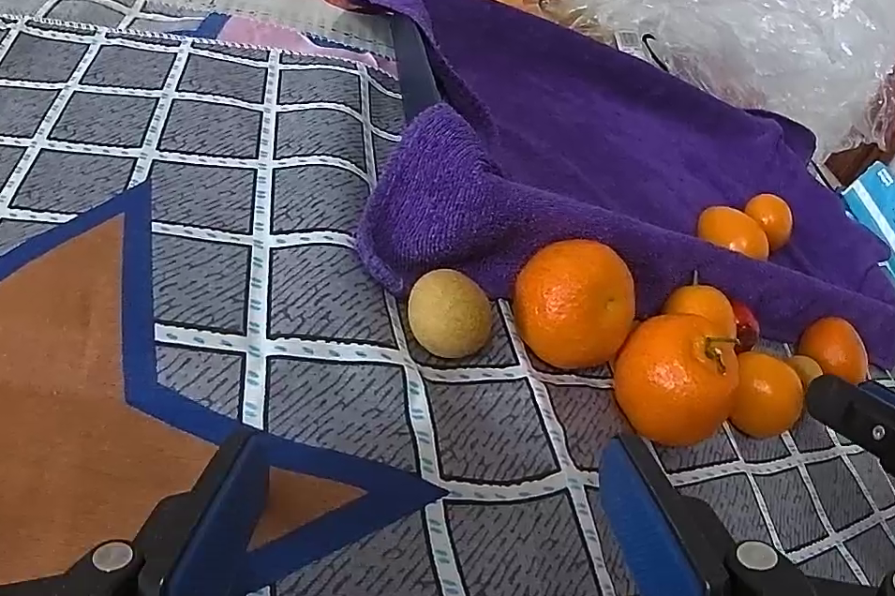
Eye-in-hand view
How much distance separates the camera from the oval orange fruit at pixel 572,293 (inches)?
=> Looks like 6.5 inches.
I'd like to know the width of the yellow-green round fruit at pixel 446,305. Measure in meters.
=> I'd estimate 0.023 meters.
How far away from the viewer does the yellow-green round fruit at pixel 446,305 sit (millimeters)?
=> Approximately 158 millimeters.
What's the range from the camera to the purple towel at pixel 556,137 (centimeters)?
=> Roughly 28.8 centimeters from the viewpoint.
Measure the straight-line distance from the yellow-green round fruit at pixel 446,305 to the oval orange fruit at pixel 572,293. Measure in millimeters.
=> It's about 37 millimeters.
